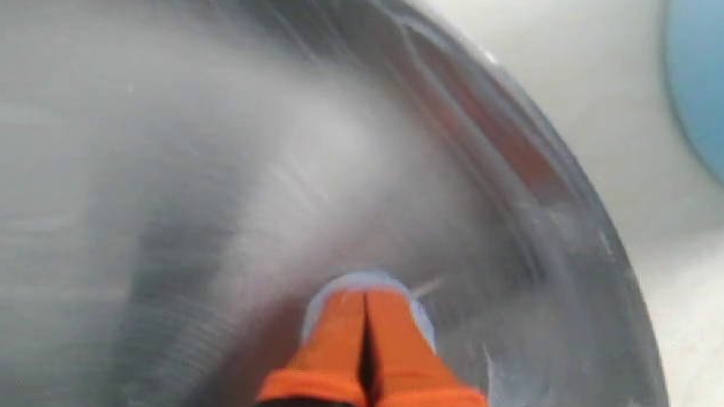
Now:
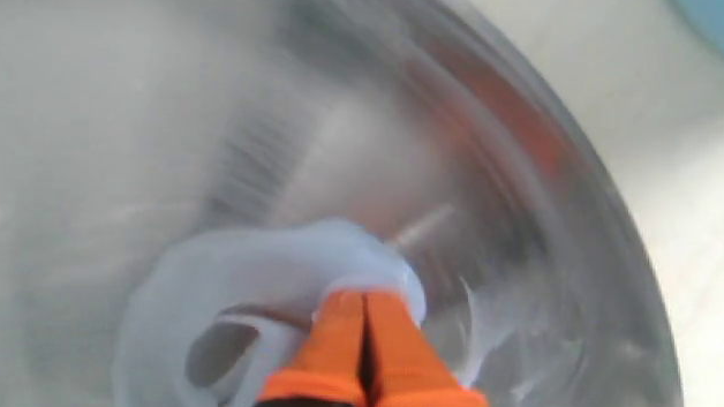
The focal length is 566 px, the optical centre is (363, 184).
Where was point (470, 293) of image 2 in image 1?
[494, 361]
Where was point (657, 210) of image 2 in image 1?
[659, 309]
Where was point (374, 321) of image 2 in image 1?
on the gripper
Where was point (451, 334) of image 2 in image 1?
hidden
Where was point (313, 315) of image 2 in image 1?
hidden
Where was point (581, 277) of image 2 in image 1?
[591, 360]
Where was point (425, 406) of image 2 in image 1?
on the gripper
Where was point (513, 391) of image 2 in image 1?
out of view
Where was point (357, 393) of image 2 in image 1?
on the gripper
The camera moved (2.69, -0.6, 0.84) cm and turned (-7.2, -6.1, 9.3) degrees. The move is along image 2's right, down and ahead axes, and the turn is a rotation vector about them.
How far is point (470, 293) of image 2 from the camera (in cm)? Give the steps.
Same point in image 1: (494, 361)
Lens distortion: small
Without the rotation = (494, 361) rotated by (7.2, 6.1, -9.3) degrees = (576, 262)
Parallax in x = 576 - 470 = 106 px
Pixels from centre = 576 - 363 = 213 px
Depth = (focal length * move right - pixels from centre * move ahead) / parallax = (566 * 2.69 - 213 * 0.84) / 106 = (1522.54 - 178.92) / 106 = 1343.62 / 106 = 12.7 cm
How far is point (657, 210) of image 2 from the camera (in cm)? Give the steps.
Same point in image 1: (659, 309)
Lens distortion: small
Without the rotation = (659, 309) rotated by (7.2, 6.1, -9.3) degrees = (747, 185)
Parallax in x = 747 - 657 = 90 px
Pixels from centre = 747 - 363 = 384 px
Depth = (focal length * move right - pixels from centre * move ahead) / parallax = (566 * 2.69 - 384 * 0.84) / 90 = (1522.54 - 322.56) / 90 = 1199.98 / 90 = 13.3 cm
